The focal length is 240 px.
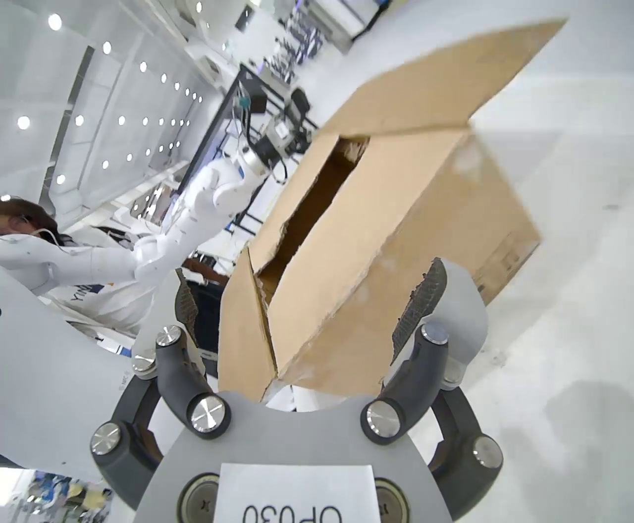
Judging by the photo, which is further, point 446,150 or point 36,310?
point 36,310

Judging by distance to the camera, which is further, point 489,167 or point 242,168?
point 242,168

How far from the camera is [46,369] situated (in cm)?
36.0

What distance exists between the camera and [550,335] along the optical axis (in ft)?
0.616

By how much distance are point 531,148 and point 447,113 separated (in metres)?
0.193

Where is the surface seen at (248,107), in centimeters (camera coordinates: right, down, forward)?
(-8.1, -24.0, 37.2)

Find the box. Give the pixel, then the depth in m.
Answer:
(396, 238), 0.177 m

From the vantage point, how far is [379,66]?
7.744 feet

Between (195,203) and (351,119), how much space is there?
0.307 m

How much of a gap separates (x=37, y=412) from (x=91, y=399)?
73mm

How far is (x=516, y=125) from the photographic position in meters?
0.282

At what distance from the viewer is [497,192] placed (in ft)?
0.568

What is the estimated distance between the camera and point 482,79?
15.1 centimetres

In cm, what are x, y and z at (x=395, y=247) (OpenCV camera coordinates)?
(7.3, -0.7, 18.0)

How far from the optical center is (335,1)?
122.40 inches

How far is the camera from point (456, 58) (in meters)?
0.185

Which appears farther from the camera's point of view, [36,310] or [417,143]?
[36,310]

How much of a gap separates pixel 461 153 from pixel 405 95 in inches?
4.60
